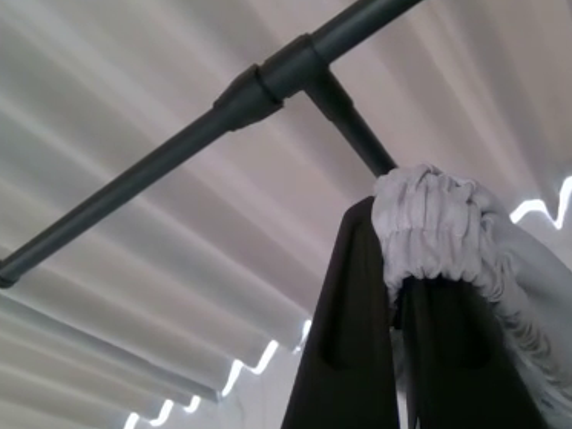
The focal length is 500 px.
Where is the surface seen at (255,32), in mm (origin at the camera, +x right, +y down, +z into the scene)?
(-58, -368, 1030)

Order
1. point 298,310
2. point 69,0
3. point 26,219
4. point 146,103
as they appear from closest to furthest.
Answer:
point 69,0, point 146,103, point 26,219, point 298,310

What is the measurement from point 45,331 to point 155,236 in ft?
1.695

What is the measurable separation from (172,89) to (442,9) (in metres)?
0.594

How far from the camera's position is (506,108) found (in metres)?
1.198

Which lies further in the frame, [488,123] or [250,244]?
[250,244]

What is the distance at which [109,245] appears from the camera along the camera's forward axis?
53.18 inches

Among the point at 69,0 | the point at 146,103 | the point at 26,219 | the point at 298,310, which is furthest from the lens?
the point at 298,310

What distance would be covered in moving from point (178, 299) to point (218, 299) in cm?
11.7

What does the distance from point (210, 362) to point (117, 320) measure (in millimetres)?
373

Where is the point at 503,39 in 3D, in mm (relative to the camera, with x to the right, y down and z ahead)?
(495, -401, 1093)

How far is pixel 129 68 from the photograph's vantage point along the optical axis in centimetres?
103.6

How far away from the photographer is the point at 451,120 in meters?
1.229

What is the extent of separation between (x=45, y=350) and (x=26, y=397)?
0.302 metres

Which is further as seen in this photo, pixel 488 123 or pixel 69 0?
pixel 488 123

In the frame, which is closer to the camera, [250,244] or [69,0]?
[69,0]

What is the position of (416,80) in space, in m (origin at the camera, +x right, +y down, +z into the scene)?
(0.306, -0.314, 1.146)

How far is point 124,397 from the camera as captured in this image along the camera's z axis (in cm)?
187.4

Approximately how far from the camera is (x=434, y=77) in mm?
1147

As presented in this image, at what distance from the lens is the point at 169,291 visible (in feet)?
4.951

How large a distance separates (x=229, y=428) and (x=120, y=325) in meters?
0.516

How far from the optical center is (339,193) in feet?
4.322

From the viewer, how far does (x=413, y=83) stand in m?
1.152
